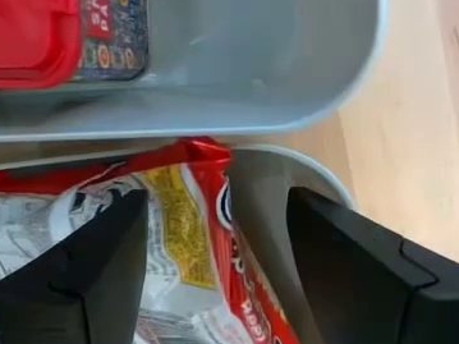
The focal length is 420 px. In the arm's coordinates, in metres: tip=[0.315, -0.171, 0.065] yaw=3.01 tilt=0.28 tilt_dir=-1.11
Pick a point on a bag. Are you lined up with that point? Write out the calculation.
Bag: pixel (179, 226)
Spot straight below the gripper: (225, 210)
Offset right in the image ≈ -0.012 m
Offset up in the image ≈ -0.005 m
Image right, in the arm's axes = (cos(yaw), sin(yaw)) = (cos(3.01), sin(3.01)) = (-0.991, 0.131)
Image up, in the arm's axes = (-sin(yaw), cos(yaw)) = (-0.131, -0.991)
Move = offset right × image right + offset up × image up = -0.012 × (-0.991, 0.131) + (-0.005) × (-0.131, -0.991) = (0.013, 0.003) m
Target = tip + move = (0.315, -0.171) + (0.013, 0.003) = (0.328, -0.168) m
Length of the move = √(0.013² + 0.003²) = 0.013 m
Lined up (within 0.02 m)? 0.013 < 0.02, so yes
